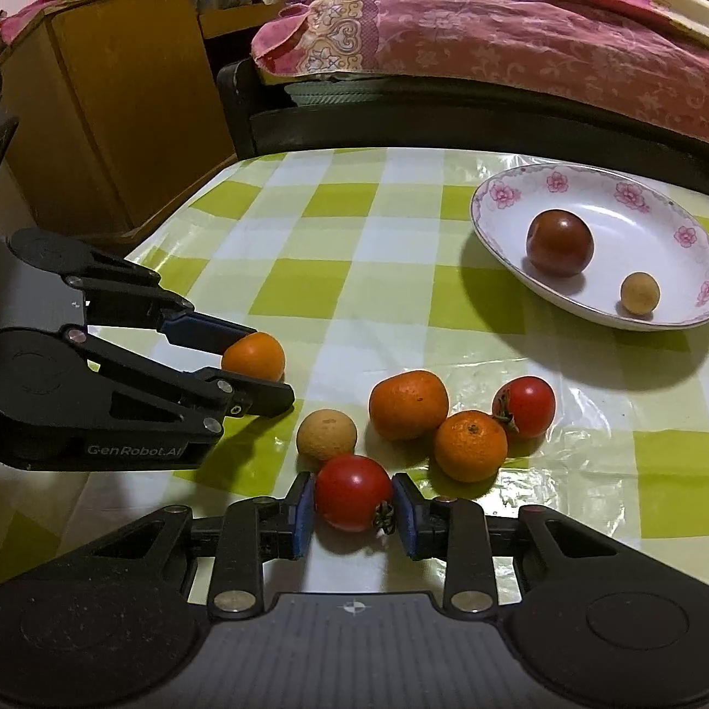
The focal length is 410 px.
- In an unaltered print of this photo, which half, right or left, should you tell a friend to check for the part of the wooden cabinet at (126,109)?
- left
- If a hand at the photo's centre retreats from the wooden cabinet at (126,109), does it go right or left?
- right
